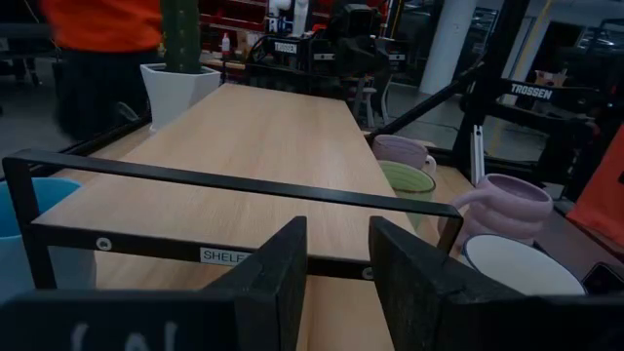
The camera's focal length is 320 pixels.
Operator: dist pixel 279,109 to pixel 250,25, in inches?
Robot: 130
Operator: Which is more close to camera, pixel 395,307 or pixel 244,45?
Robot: pixel 395,307
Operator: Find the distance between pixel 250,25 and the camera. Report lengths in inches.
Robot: 129
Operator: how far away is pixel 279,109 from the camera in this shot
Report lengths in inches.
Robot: 16
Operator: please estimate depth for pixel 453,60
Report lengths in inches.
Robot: 195
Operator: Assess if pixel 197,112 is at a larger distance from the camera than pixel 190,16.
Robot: no
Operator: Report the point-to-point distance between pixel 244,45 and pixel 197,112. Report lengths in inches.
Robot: 120
